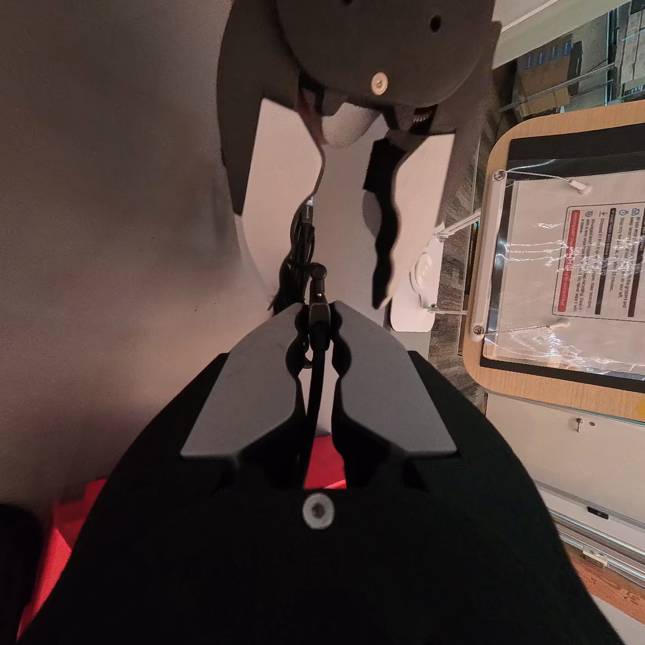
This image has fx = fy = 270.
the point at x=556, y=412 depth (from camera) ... 3105 mm.
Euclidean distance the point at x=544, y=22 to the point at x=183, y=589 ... 3917 mm.
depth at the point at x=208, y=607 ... 40 mm.
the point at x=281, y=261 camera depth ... 126 mm.
